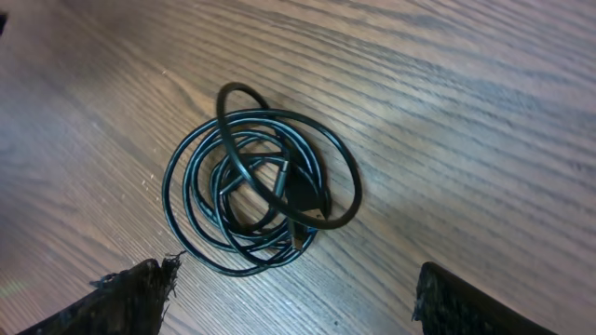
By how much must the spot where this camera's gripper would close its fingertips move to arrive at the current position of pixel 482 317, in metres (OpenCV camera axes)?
(0.040, -0.003, -0.031)

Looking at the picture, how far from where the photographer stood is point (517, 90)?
6.58 inches

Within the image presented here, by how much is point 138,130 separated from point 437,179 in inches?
9.37

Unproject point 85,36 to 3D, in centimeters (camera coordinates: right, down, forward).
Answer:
(-19.6, -12.0, 27.8)

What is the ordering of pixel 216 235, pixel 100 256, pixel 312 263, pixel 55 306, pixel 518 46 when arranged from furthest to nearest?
pixel 55 306, pixel 100 256, pixel 216 235, pixel 312 263, pixel 518 46

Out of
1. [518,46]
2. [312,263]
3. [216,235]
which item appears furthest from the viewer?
[216,235]

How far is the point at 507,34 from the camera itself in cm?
16.8

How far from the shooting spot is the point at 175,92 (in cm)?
24.6

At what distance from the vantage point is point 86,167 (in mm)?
283

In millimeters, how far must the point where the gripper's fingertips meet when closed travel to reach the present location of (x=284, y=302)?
139

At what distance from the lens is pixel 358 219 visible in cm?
19.8

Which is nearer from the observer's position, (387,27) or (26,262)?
(387,27)

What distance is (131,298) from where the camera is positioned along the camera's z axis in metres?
0.073

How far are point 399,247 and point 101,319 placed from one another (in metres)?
0.168

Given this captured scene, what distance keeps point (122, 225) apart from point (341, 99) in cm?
22.1

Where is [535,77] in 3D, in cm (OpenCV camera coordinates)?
(13.2, -4.9, 16.4)

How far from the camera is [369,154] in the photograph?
0.195 metres

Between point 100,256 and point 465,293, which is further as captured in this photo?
point 100,256

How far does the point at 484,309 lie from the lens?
0.064 meters

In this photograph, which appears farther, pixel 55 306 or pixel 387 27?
pixel 55 306

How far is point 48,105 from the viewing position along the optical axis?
0.298 m

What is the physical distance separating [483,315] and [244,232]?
0.565 ft

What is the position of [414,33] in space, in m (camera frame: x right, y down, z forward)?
(0.074, -0.082, 0.184)

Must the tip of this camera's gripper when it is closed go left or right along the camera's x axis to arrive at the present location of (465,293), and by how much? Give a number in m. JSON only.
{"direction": "right", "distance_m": 0.041}

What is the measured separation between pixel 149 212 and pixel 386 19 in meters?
0.236

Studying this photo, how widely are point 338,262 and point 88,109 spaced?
264 millimetres

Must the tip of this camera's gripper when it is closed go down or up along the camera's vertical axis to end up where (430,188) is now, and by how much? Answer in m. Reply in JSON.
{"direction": "up", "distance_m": 0.021}
